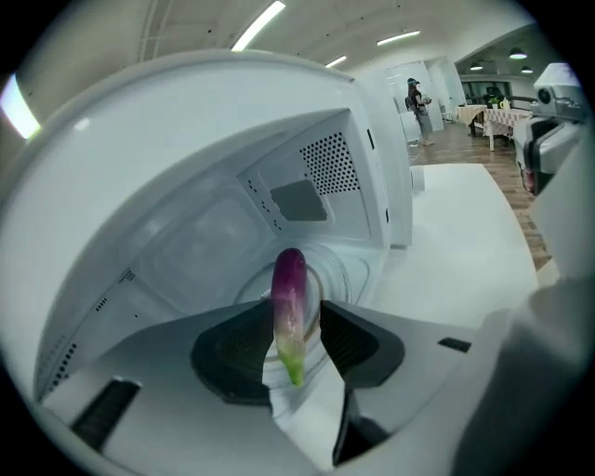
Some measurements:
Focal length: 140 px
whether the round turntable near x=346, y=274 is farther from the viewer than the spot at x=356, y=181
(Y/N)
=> Y.
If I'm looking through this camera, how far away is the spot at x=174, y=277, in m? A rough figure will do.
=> Approx. 0.21 metres.
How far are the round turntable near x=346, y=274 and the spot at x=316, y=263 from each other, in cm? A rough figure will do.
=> Approx. 5 centimetres.
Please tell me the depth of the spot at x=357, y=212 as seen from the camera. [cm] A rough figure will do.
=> Approx. 18 centimetres.
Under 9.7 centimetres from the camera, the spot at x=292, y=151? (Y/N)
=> N.
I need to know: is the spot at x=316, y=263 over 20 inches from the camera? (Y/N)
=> N.
